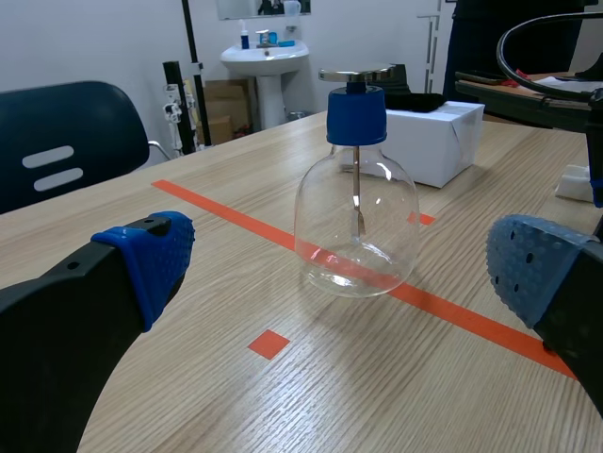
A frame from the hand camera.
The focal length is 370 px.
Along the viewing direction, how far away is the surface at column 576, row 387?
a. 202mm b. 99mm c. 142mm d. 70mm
a. 202mm
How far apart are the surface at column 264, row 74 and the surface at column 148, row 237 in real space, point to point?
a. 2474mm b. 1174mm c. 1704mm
a. 2474mm
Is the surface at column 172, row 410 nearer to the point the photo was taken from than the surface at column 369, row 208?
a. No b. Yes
b. Yes
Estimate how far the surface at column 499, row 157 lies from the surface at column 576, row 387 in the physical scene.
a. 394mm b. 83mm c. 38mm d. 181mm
a. 394mm
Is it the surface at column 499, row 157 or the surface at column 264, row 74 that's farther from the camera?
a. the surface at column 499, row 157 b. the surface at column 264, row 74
b. the surface at column 264, row 74
